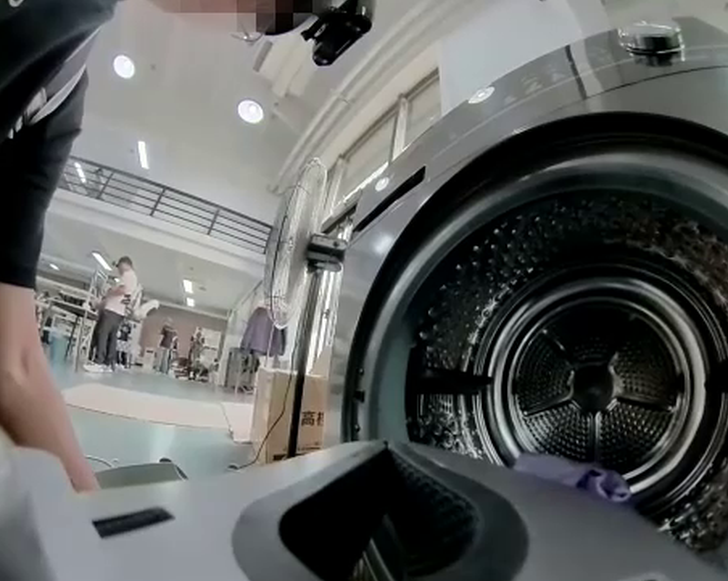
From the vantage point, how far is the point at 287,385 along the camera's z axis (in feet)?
3.51

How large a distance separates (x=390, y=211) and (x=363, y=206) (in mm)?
121

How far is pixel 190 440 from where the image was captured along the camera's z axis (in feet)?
3.59

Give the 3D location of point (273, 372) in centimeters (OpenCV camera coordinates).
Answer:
(-43.6, 37.9, 107.5)

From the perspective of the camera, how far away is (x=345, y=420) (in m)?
0.29

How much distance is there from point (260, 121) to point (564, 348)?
18.404 feet

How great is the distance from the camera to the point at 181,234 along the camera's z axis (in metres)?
4.05

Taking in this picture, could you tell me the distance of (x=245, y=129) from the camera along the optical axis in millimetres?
4186

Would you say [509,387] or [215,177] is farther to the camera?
[215,177]

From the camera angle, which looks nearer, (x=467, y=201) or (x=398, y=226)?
(x=467, y=201)

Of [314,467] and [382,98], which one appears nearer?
[314,467]

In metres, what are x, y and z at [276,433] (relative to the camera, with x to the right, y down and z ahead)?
(-0.424, 0.658, 0.990)

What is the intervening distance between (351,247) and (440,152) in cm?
20.3

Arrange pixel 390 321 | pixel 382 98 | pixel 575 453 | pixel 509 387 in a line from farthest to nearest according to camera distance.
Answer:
pixel 382 98 → pixel 509 387 → pixel 575 453 → pixel 390 321

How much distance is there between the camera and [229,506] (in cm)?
4.6

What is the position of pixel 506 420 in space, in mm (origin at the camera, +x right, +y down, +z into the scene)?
(359, 325, 497)

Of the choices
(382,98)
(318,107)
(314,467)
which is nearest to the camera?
(314,467)

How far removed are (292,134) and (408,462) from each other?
5.58 metres

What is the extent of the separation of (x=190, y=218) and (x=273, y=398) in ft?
15.51

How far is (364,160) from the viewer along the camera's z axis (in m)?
3.67

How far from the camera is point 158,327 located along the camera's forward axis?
14.316ft

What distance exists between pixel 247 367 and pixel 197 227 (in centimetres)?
289.6

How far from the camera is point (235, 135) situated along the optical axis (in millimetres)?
4205
